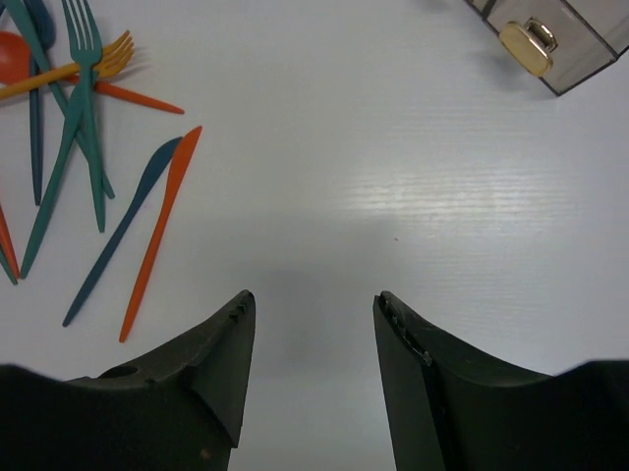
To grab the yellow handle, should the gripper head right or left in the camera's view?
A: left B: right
A
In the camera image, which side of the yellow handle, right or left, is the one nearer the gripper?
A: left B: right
B
